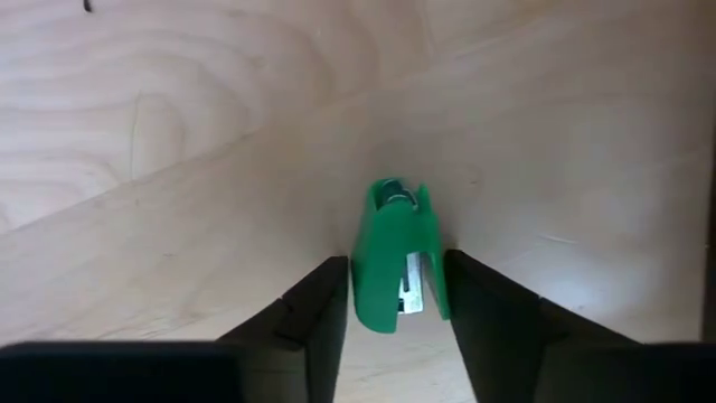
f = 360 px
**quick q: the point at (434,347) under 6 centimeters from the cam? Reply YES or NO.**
NO

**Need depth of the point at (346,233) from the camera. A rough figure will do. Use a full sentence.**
Looking through the camera, the point at (346,233) is about 9 centimeters away.

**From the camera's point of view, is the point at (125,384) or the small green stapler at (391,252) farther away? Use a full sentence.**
Comparing the small green stapler at (391,252) with the point at (125,384), the object at greater depth is the small green stapler at (391,252).

